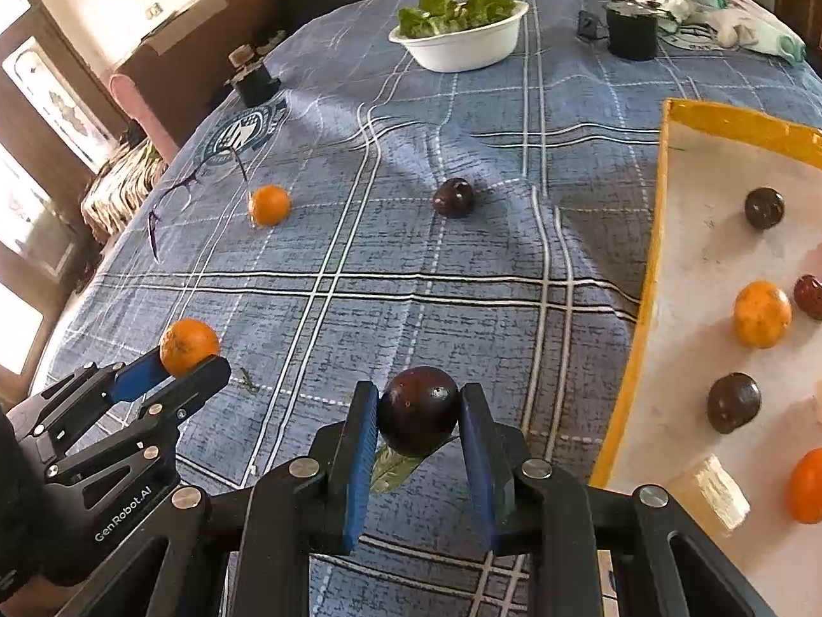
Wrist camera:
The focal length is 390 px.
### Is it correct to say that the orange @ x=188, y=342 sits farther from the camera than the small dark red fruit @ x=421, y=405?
yes

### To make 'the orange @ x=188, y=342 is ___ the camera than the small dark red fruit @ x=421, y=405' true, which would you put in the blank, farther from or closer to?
farther from

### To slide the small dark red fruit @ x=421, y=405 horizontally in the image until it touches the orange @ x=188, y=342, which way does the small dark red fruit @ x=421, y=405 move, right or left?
left

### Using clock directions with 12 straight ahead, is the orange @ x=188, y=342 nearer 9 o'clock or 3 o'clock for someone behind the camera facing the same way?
9 o'clock

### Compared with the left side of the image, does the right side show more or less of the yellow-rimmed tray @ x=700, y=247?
more

